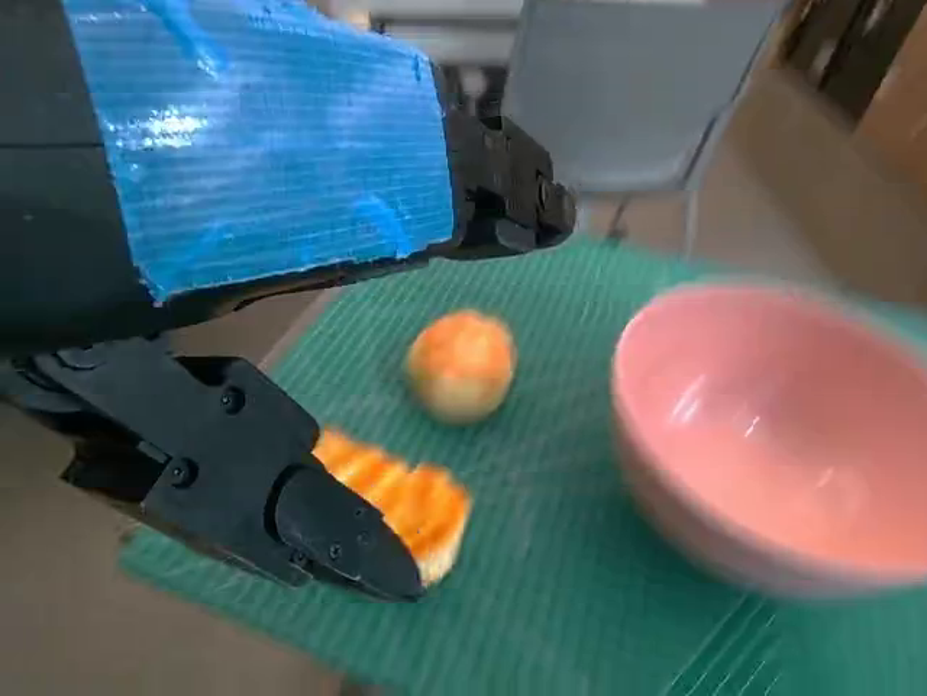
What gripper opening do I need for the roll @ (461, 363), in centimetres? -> 7.7
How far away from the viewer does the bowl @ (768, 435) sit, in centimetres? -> 38.6
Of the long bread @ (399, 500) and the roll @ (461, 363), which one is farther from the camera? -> roll
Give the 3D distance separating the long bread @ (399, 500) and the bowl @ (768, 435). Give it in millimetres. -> 258
